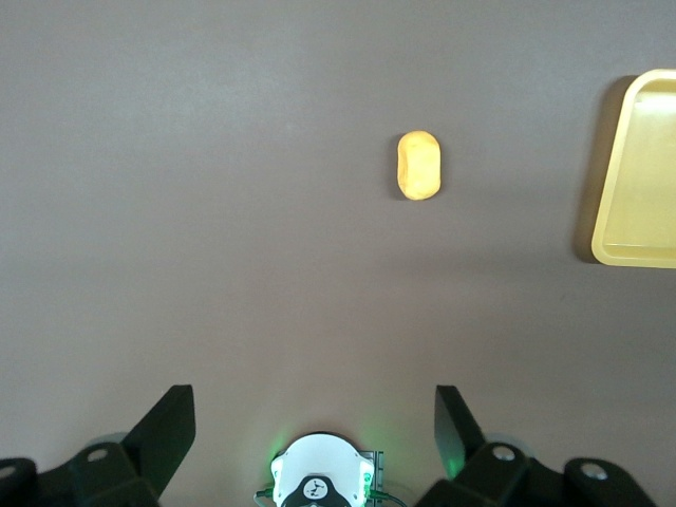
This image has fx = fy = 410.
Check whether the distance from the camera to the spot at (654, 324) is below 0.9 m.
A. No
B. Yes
B
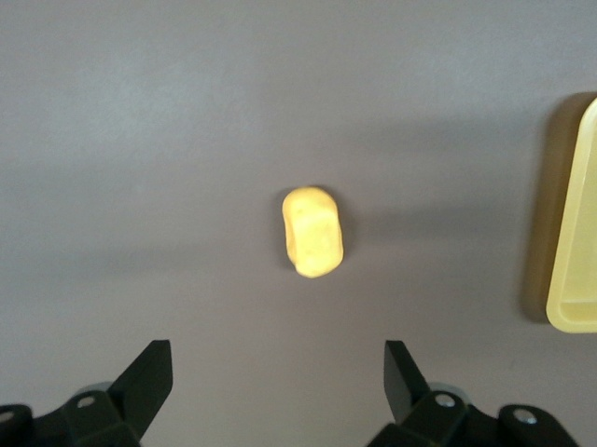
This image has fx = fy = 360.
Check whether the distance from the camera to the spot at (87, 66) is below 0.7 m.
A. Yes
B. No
A
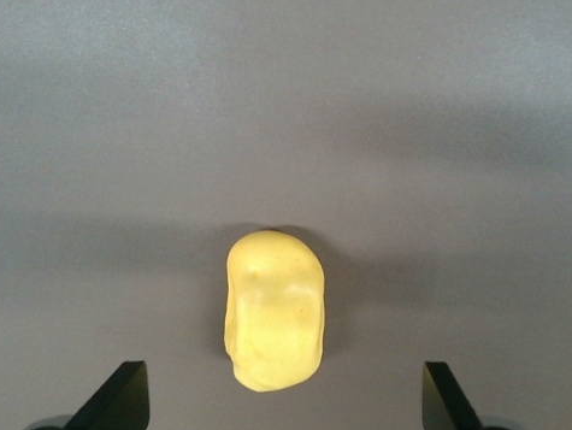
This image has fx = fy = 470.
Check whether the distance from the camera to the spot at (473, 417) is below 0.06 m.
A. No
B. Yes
A
